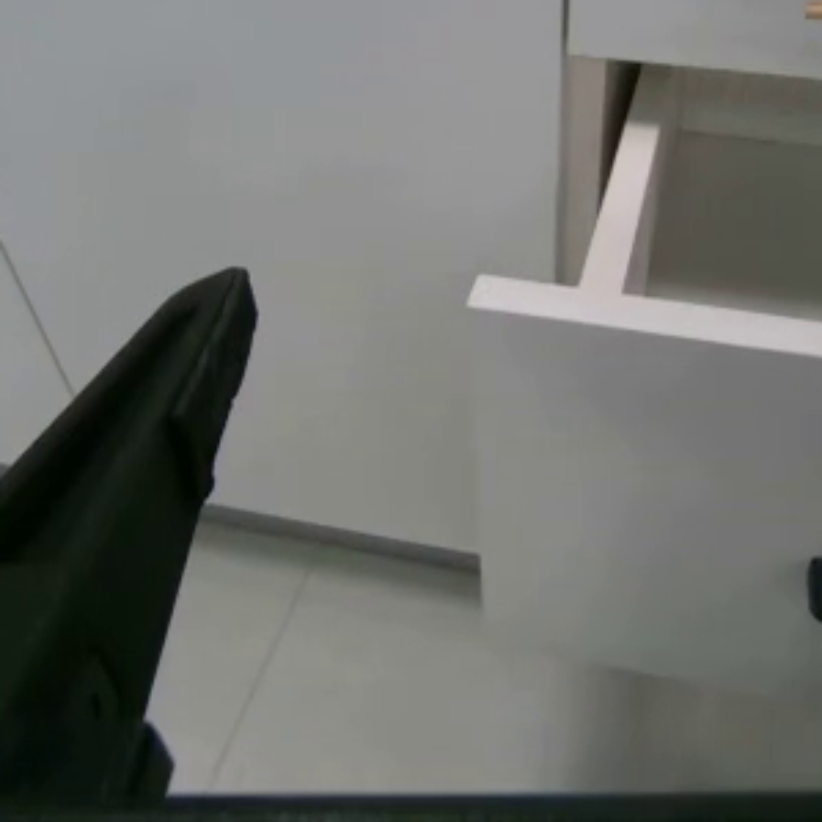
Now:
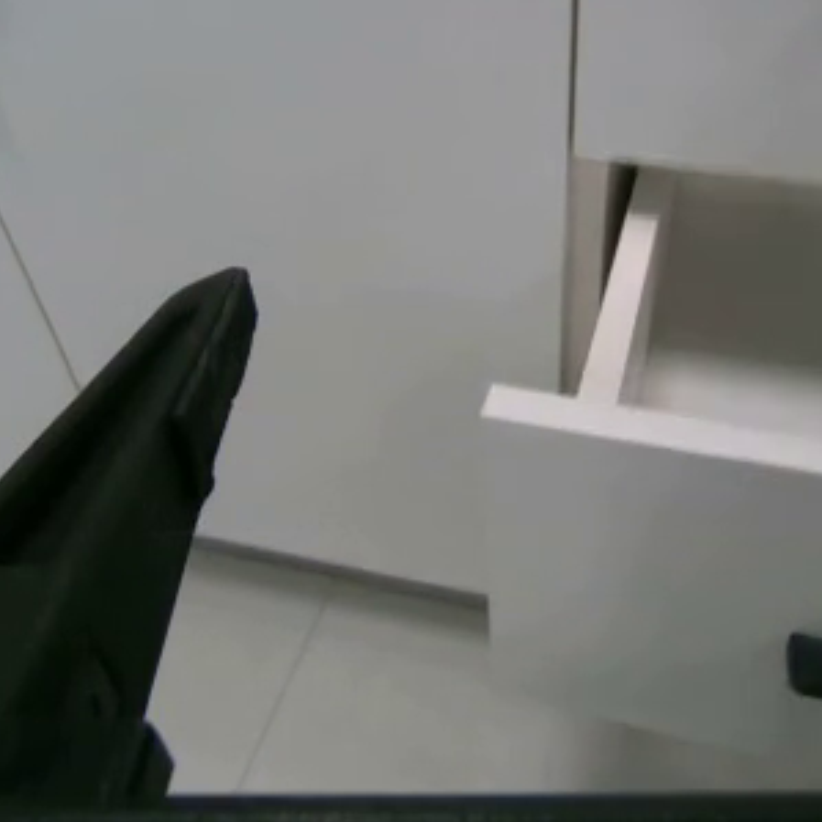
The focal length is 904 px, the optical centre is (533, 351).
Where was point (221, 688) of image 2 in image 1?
[202, 659]
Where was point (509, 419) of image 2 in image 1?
[499, 309]
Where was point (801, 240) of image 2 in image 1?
[809, 176]
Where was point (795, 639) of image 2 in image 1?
[817, 563]
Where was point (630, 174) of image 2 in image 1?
[630, 80]
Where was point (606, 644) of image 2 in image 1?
[608, 578]
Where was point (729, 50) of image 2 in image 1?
out of view
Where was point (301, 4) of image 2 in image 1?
out of view
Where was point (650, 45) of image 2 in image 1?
out of view
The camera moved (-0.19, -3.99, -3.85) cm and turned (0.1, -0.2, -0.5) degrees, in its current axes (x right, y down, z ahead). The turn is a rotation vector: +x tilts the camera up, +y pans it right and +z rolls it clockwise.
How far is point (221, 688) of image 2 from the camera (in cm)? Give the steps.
Match in image 1: (202, 659)
Lens distortion: small
With the camera's turn undone = (202, 659) rotated by (-0.1, 0.2, 0.5) degrees = (203, 657)
Shift in y = 657 - 688 = -31 px
Pixels from centre = 657 - 351 = 306 px
Depth = (focal length * move down - pixels from centre * move ahead) / shift = (904 * (-3.99) - 306 * (-3.85)) / (-31) = (-3606.96 - (-1178.1)) / (-31) = -2428.86 / (-31) = 78.4 cm
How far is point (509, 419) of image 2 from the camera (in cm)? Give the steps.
Match in image 1: (499, 309)
Lens distortion: small
With the camera's turn undone = (499, 309) rotated by (-0.1, 0.2, 0.5) degrees = (503, 310)
Shift in y = 310 - 419 = -109 px
Pixels from centre = 310 - 351 = -41 px
Depth = (focal length * move down - pixels from centre * move ahead) / shift = (904 * (-3.99) - (-41) * (-3.85)) / (-109) = (-3606.96 - 157.85) / (-109) = -3764.81 / (-109) = 34.5 cm
